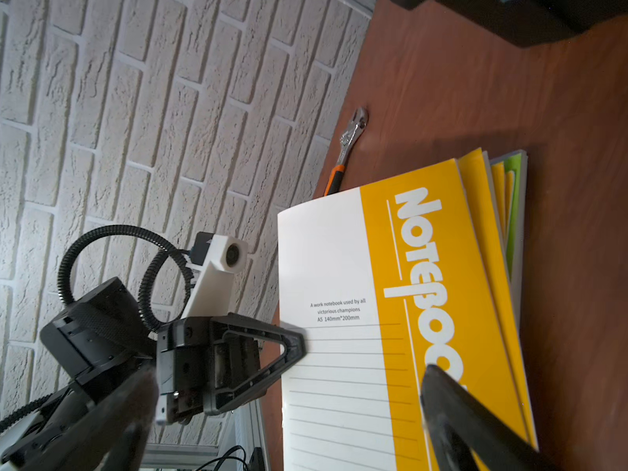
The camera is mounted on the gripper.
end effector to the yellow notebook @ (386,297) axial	8.1 cm
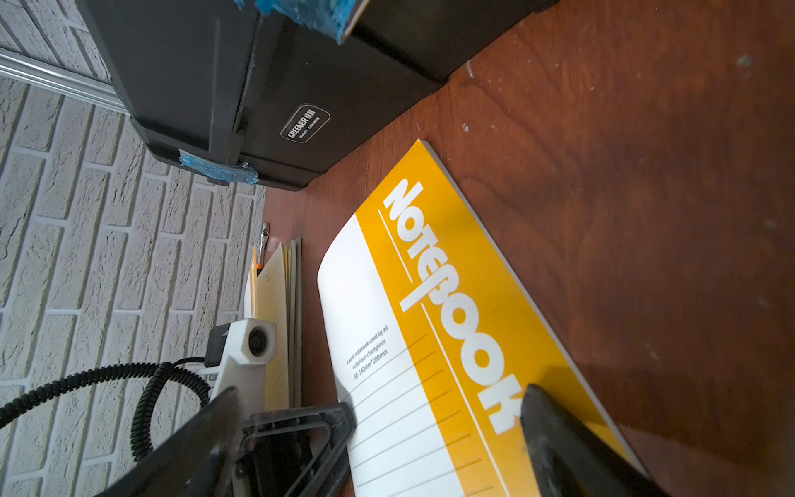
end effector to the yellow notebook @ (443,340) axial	3.7 cm
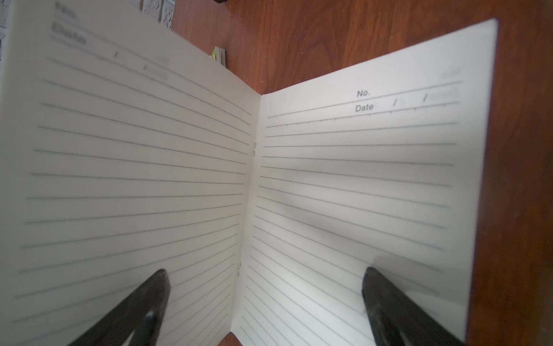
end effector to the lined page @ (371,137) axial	3.7 cm
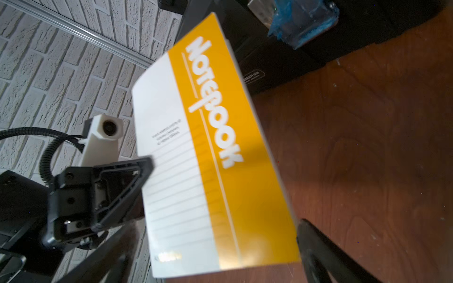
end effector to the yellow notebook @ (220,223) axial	2.1 cm
